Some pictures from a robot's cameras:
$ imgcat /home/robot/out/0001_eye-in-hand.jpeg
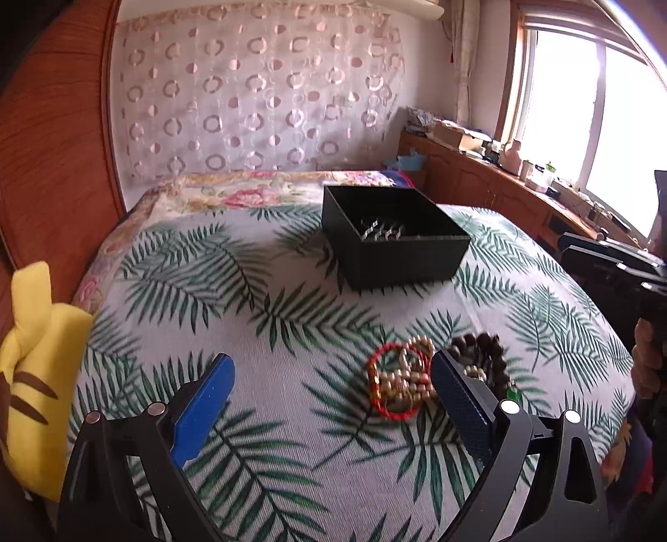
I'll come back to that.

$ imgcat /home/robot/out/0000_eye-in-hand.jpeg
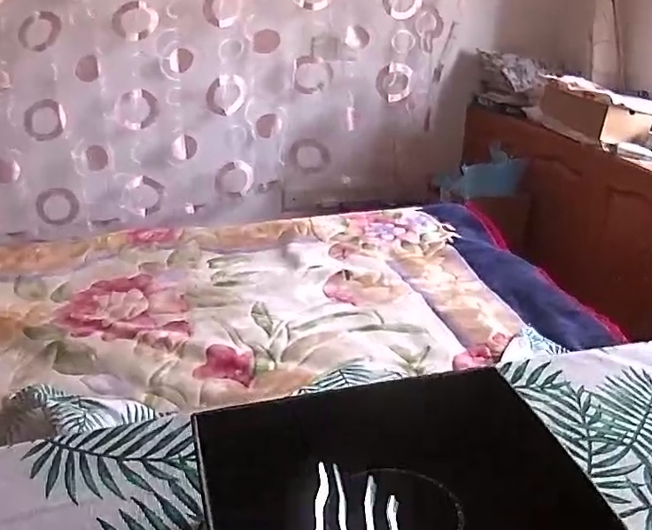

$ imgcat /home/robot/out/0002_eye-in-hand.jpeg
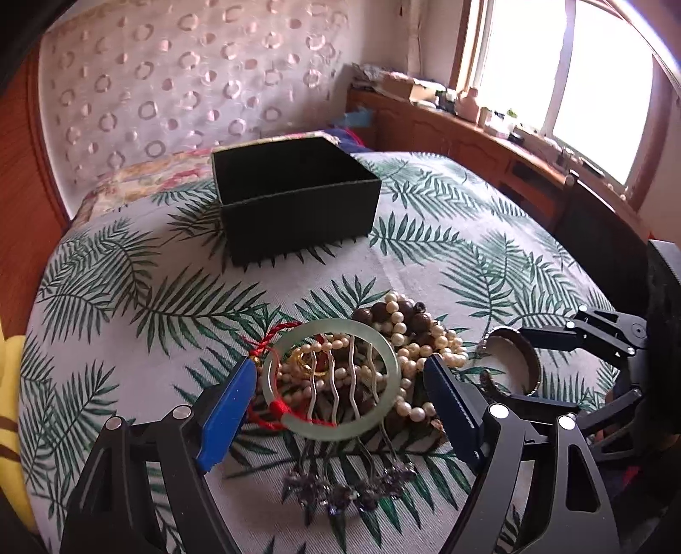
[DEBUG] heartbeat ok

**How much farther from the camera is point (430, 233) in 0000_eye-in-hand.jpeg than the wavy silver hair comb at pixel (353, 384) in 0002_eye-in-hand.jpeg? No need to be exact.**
120 cm

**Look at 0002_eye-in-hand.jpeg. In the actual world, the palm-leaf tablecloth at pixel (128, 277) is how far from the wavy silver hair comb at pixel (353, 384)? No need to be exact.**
21 cm

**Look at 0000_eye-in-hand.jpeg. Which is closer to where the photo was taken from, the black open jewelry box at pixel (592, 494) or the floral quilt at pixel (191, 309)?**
the black open jewelry box

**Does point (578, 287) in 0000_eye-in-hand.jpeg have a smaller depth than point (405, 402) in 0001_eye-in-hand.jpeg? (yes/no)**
no

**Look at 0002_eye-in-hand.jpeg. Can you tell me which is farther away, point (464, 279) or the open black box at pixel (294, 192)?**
point (464, 279)

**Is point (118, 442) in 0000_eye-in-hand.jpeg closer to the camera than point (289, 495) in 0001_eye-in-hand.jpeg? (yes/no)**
no

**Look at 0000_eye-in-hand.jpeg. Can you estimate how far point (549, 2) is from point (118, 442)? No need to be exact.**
242 cm

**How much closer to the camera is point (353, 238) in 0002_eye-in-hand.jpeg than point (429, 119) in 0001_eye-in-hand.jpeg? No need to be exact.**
148 cm

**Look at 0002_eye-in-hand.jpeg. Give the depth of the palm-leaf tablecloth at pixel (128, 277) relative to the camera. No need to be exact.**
18 cm

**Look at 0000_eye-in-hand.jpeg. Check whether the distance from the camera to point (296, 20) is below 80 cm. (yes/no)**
no

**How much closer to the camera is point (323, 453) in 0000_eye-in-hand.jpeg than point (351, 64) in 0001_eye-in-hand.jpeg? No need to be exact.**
125 cm

